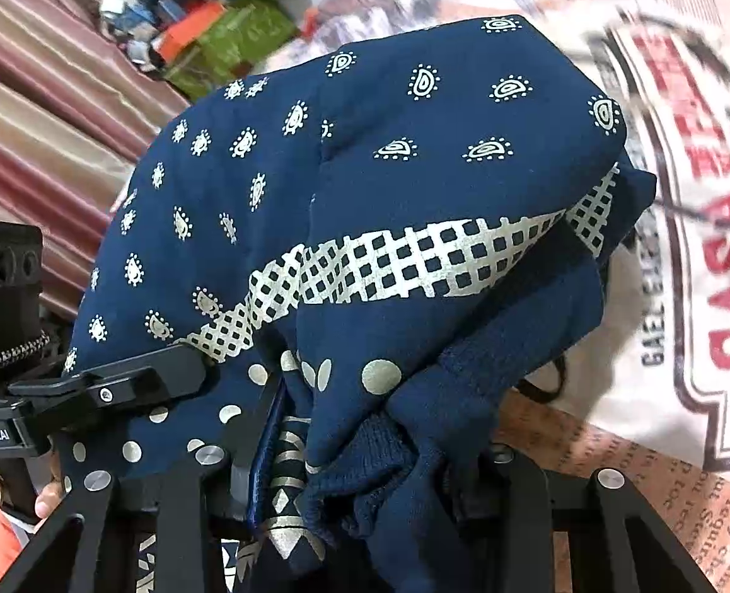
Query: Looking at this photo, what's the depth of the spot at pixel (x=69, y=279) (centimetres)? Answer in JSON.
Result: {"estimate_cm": 132.6}
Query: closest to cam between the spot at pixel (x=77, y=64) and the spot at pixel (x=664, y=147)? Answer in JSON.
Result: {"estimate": "spot at pixel (x=664, y=147)"}
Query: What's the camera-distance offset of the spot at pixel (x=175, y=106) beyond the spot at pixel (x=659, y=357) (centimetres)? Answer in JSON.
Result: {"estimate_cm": 132.8}
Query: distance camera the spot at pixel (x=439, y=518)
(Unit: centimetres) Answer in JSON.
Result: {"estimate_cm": 6.5}
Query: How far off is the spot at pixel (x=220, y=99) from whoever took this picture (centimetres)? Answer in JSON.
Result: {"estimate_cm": 13.4}
